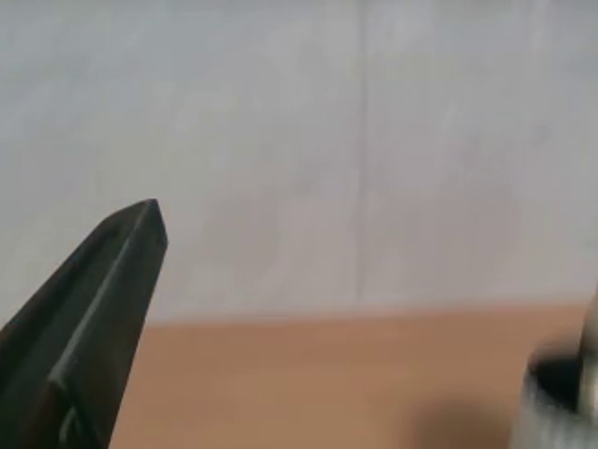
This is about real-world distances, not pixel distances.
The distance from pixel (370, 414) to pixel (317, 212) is 33 centimetres.
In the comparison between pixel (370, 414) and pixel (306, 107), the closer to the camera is pixel (370, 414).
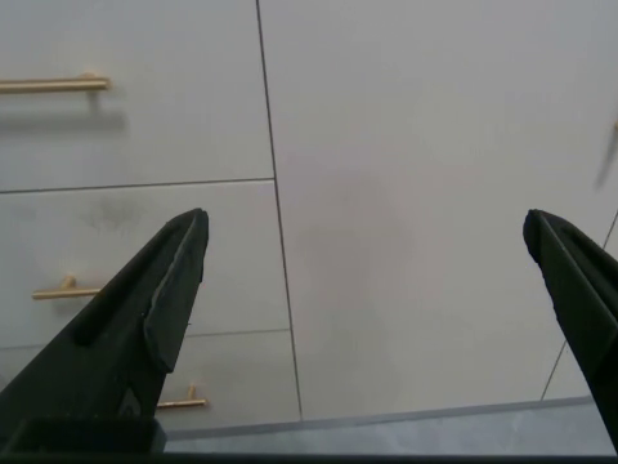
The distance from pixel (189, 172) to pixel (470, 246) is 34 centimetres.
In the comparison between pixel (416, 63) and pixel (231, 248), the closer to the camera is pixel (416, 63).
